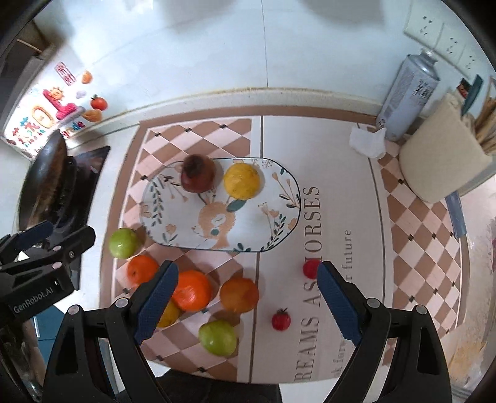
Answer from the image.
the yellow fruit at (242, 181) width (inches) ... 2
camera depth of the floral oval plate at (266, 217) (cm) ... 31
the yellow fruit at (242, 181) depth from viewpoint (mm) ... 277
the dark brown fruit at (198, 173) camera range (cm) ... 28
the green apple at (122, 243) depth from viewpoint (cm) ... 28
